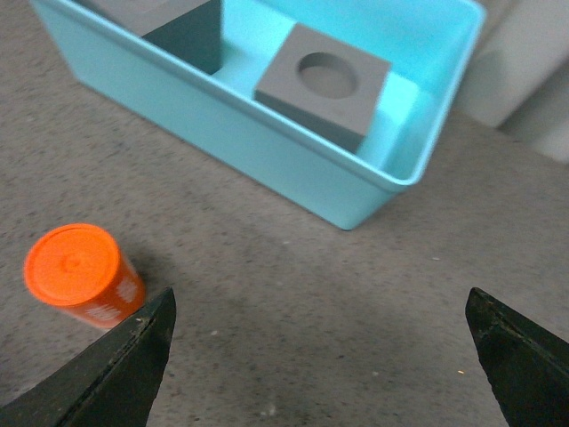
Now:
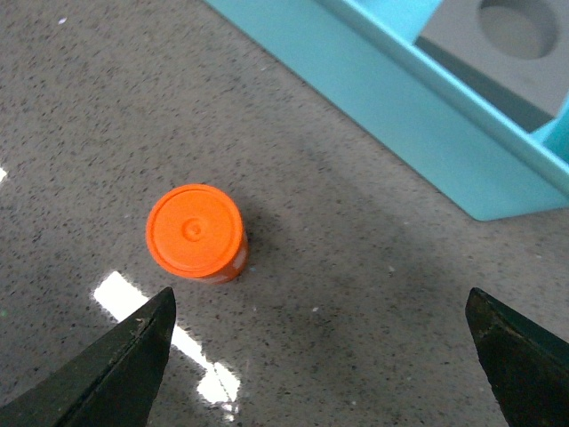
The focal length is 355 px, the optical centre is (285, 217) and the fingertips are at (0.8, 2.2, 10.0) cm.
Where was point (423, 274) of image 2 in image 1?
[308, 283]
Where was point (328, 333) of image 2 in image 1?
[229, 352]
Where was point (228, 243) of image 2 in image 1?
[105, 269]
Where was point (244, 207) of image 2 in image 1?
[137, 252]
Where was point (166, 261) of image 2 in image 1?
[46, 294]
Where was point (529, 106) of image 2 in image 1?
[346, 130]
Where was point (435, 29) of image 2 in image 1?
[267, 85]
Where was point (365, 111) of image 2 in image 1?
[236, 156]
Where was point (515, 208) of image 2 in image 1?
[364, 212]
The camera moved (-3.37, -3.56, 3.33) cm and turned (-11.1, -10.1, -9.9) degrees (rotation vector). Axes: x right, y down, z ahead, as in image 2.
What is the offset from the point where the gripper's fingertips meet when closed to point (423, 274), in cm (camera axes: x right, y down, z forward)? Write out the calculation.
In image 1: (308, 283)
Lens distortion: small
Without the rotation = (308, 283) rotated by (11.1, 10.1, 9.9) degrees = (365, 223)
Parallax in x = 365 - 423 = -58 px
Pixels from centre = 365 - 285 = 80 px
Depth = (focal length * move right - pixels from centre * move ahead) / parallax = (355 * (-3.37) - 80 * 3.33) / (-58) = (-1196.35 - 266.4) / (-58) = -1462.75 / (-58) = 25.2 cm
Right of the camera = (x - centre x) * depth / focal length = (423 - 285) * 25.2 / 355 = 9.8 cm
Down from the camera = (y - centre y) * depth / focal length = (274 - 217) * 25.2 / 355 = 4.0 cm
From the fingertips = (right, down, depth) - fingertips = (9.8, 4.0, 25.2) - (0.8, 2.2, 10.0) = (9.0, 1.8, 15.2) cm
Between the fingers? no
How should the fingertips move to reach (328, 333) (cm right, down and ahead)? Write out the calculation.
In image 1: (229, 352)
Lens distortion: small
Without the rotation = (229, 352) rotated by (11.1, 10.1, 9.9) degrees = (278, 271)
Parallax in y = 271 - 333 = -62 px
Pixels from centre = 271 - 217 = 54 px
Depth = (focal length * move down - pixels from centre * move ahead) / parallax = (355 * (-3.56) - 54 * 3.33) / (-62) = (-1263.8 - 179.82) / (-62) = -1443.62 / (-62) = 23.3 cm
Right of the camera = (x - centre x) * depth / focal length = (328 - 285) * 23.3 / 355 = 2.8 cm
Down from the camera = (y - centre y) * depth / focal length = (333 - 217) * 23.3 / 355 = 7.6 cm
From the fingertips = (right, down, depth) - fingertips = (2.8, 7.6, 23.3) - (0.8, 2.2, 10.0) = (2.0, 5.4, 13.3) cm
Between the fingers? no
